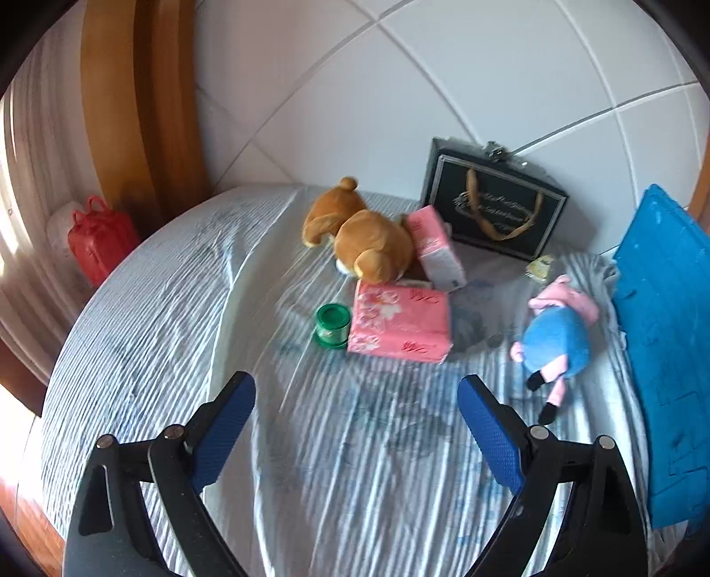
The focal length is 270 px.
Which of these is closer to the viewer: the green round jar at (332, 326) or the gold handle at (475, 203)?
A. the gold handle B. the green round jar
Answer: B
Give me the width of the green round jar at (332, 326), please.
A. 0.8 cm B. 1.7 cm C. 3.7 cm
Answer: C
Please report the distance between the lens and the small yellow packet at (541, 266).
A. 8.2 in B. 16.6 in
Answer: B
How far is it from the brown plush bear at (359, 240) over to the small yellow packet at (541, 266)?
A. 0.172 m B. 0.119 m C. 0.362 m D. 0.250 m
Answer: C
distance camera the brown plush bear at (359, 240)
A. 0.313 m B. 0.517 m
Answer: A
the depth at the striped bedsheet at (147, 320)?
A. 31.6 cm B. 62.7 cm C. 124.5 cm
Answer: A
